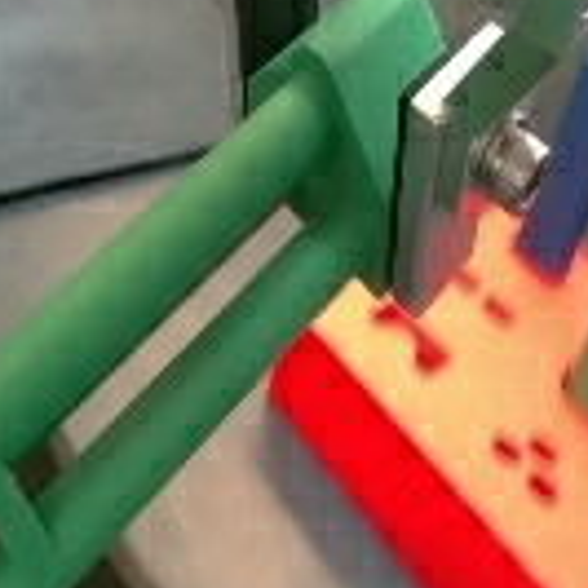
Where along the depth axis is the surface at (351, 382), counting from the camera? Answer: 0.323 m
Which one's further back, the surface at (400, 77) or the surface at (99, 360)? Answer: the surface at (400, 77)
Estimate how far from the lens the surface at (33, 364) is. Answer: 0.099 m
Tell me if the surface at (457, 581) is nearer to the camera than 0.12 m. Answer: no
